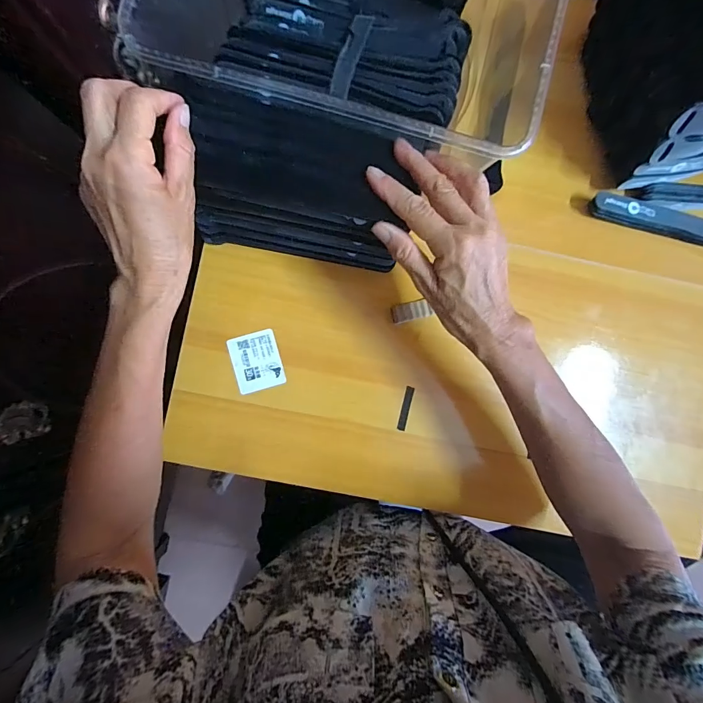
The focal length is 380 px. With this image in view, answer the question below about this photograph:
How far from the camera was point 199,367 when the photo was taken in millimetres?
403

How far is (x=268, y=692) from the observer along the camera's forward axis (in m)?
0.227

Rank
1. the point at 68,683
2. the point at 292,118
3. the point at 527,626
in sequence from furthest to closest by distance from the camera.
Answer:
the point at 292,118
the point at 527,626
the point at 68,683

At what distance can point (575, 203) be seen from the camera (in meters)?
0.428

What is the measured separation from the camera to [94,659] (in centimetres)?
21.9

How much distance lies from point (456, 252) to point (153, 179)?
208mm

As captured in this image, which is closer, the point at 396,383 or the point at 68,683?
the point at 68,683

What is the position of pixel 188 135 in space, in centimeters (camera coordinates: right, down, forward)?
(-11.6, -15.4, 27.4)

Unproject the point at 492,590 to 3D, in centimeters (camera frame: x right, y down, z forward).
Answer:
(10.9, 18.5, 29.7)

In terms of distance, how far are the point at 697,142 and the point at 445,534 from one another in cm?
44.8

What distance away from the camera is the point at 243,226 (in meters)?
0.366

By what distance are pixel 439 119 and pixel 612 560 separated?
0.381 m

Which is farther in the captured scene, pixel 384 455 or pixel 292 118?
pixel 384 455

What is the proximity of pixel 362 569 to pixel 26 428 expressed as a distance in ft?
1.133

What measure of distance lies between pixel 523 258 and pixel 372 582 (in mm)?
368

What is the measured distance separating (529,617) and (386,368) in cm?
23.7

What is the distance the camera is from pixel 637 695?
8.90 inches

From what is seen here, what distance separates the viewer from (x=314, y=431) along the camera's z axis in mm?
403

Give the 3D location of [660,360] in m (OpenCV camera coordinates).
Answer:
(0.348, 0.010, 0.432)

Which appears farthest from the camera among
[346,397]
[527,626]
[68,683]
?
[346,397]

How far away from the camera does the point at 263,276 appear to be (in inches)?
16.16

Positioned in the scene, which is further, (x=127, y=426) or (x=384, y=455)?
(x=384, y=455)

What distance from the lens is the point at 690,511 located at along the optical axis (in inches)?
16.70
